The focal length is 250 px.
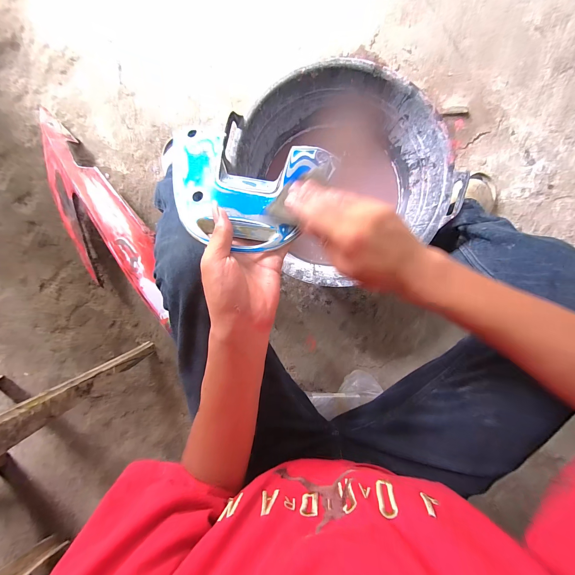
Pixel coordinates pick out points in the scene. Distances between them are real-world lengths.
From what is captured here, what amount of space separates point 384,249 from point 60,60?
3.755 ft

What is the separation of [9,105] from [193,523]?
1.190m

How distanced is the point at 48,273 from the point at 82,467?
573 mm

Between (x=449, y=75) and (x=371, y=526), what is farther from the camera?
(x=449, y=75)

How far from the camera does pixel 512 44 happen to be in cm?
72.7

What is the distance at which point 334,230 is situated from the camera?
0.771ft

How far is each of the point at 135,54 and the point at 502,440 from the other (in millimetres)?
1207

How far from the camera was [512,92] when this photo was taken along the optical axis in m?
0.719

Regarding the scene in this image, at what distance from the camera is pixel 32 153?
0.751 metres

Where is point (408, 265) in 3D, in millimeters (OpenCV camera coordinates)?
(115, -21, 237)

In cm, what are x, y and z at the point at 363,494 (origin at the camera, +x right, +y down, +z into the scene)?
(7.6, 20.6, 24.7)

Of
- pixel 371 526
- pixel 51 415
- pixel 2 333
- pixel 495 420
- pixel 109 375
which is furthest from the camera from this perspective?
pixel 2 333

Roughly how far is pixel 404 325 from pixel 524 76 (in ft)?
2.640

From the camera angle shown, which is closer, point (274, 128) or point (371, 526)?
point (371, 526)

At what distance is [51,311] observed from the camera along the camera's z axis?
69.2 cm

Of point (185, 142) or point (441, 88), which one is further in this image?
point (441, 88)

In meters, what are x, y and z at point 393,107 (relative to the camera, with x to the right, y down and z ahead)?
(0.241, -0.408, 0.563)

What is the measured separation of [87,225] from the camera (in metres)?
0.680

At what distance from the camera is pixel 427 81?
28.58 inches

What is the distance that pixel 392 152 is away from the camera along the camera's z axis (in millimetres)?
632

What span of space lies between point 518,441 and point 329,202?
1.153 feet

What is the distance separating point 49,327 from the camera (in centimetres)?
69.3

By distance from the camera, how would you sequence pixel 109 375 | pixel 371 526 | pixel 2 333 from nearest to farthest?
pixel 371 526 → pixel 109 375 → pixel 2 333
